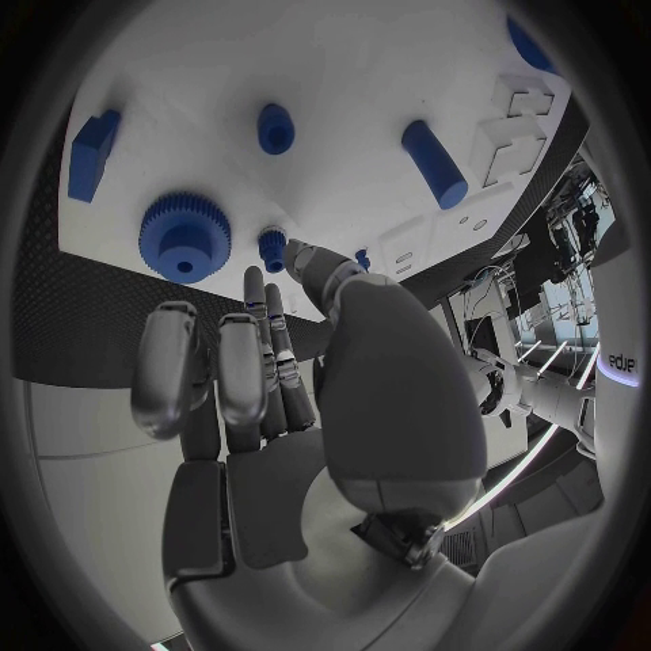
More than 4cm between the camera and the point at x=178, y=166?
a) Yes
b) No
a)
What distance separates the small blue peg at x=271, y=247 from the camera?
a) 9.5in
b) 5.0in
b)
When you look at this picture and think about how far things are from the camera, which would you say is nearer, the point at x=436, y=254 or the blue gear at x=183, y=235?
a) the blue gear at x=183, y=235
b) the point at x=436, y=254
a)
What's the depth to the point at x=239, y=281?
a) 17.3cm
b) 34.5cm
a)
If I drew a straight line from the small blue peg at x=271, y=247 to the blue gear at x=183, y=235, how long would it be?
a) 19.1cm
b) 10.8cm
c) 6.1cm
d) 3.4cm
c)
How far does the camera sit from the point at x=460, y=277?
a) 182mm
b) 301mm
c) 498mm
c)
